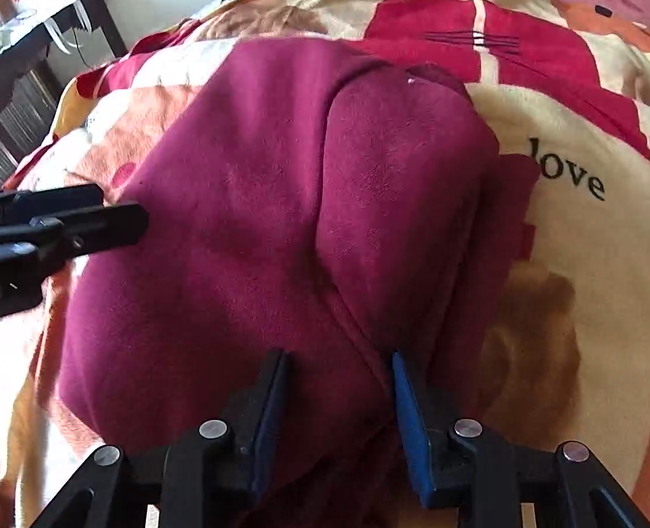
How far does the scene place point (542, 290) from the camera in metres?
0.161

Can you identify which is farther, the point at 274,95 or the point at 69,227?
the point at 274,95

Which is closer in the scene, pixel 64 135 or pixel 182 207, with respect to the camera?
pixel 182 207

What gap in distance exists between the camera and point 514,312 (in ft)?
0.530

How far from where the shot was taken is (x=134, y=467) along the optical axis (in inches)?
2.61

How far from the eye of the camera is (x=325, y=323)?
4.95 inches

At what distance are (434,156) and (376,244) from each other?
4.0 centimetres

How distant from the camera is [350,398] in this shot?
0.368ft

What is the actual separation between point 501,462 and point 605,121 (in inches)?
9.98

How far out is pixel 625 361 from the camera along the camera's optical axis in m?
0.134

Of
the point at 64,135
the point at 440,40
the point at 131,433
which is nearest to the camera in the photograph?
the point at 131,433

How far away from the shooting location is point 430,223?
12.2cm

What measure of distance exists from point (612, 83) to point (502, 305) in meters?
0.296

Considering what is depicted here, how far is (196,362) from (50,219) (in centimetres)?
8.2

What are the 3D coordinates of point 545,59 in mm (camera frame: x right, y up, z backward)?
(230, 217, -285)

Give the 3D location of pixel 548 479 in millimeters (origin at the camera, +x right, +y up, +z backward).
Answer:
(49, -47, -58)

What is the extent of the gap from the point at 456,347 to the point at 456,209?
0.170 ft

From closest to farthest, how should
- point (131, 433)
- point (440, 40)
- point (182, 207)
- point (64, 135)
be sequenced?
1. point (131, 433)
2. point (182, 207)
3. point (440, 40)
4. point (64, 135)

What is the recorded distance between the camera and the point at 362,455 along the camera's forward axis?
0.389 feet

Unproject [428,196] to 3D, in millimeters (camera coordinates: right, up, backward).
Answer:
(36, 24, -122)

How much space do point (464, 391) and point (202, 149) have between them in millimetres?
166

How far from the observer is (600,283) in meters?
0.154

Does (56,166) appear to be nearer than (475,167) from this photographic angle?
No
